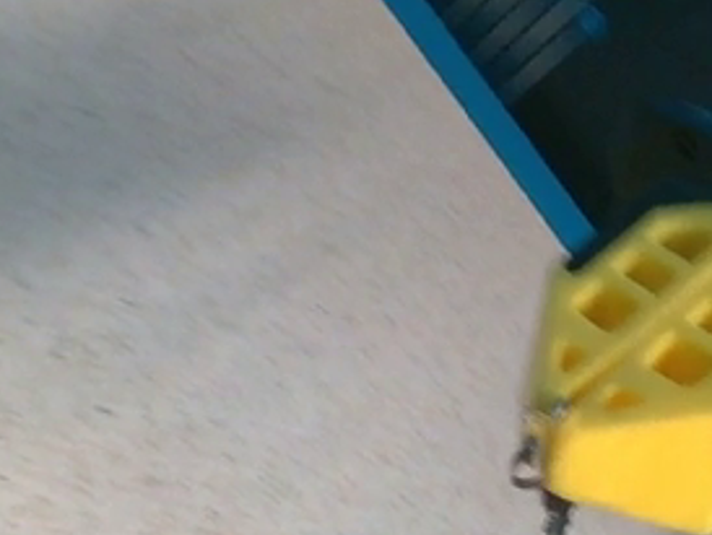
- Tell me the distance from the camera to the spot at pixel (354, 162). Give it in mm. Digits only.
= 635
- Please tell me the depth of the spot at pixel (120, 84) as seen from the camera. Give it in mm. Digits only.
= 552
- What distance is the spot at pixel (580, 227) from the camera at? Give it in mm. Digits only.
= 770
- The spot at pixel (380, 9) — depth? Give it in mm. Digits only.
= 743
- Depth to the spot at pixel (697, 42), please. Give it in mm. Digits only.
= 696
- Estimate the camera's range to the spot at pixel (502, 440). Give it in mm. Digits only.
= 585
